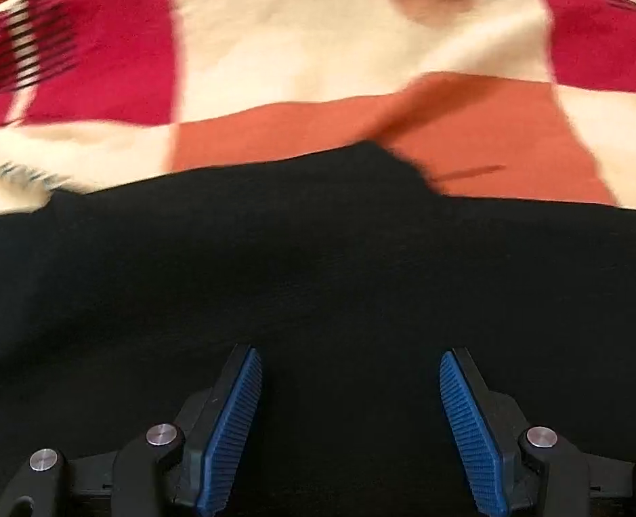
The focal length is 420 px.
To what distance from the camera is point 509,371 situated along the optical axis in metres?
0.12

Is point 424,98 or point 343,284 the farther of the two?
point 424,98

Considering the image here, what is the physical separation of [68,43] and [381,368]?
295mm

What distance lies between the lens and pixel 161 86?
0.23 meters

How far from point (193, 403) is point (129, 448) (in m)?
0.02

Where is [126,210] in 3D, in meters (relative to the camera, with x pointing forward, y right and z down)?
(0.139, -0.069, -0.017)

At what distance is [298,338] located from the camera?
0.13 meters

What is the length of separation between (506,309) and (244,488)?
10.4 centimetres

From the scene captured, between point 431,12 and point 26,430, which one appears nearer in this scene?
point 26,430

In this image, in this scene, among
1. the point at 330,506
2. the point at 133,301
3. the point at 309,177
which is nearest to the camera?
the point at 330,506

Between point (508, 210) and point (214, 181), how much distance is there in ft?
0.39

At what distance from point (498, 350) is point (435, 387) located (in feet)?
0.09

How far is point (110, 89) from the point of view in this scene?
226 mm

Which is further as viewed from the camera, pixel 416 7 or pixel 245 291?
pixel 416 7

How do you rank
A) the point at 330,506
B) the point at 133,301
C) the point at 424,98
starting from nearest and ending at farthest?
the point at 330,506 → the point at 133,301 → the point at 424,98

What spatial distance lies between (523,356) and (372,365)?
5.3cm

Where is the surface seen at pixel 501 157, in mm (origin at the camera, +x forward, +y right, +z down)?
(207, 99, -55)

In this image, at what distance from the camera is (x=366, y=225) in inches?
5.68

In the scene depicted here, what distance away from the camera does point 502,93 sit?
23.1 cm

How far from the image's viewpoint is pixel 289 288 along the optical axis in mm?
135

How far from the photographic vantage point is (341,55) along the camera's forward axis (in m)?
0.22

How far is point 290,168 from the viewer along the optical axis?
0.17m

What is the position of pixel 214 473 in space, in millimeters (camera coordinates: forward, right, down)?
(72, -21, 41)
